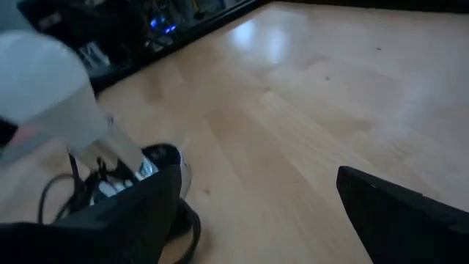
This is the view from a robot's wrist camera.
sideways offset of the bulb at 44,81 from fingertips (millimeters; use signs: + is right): -130
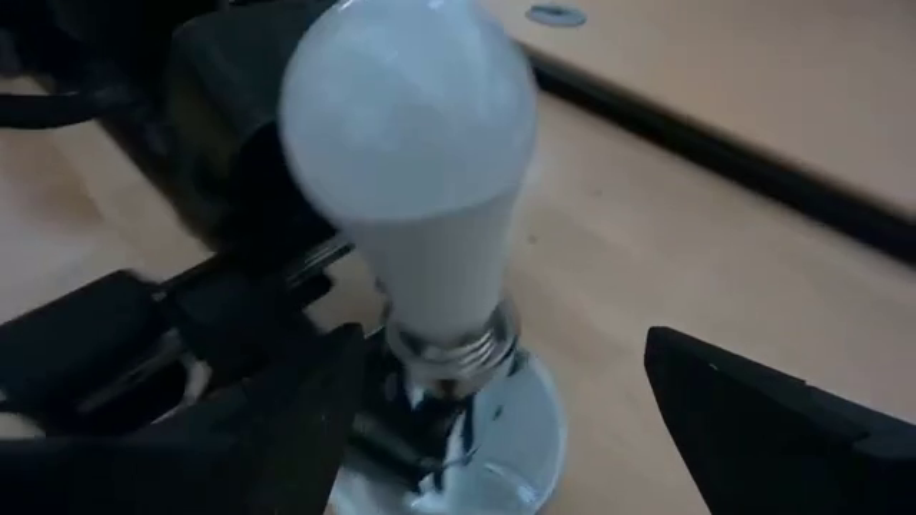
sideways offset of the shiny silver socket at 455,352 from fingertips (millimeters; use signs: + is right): -13
